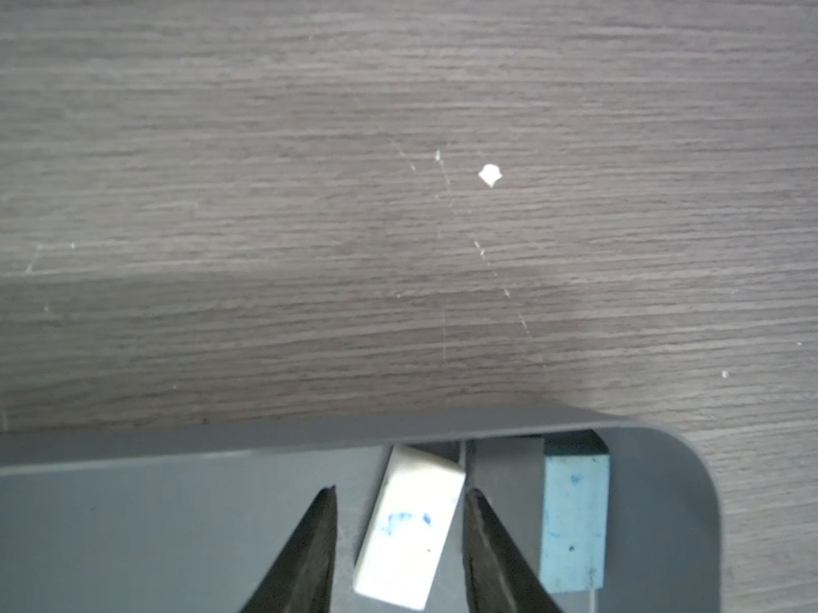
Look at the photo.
Q: lateral offset of the blue eraser at (572, 520) from the end effector's fingertips. -> 2.1 inches to the right
what in-plane offset gets the end effector aligned with the white eraser at (411, 530) in the wrist cam view -> 0.0 inches to the left; 0.7 inches down
In the eye-in-hand camera, how far vertically is the blue eraser at (572, 520) from the gripper's approach line? -> 0.9 inches down
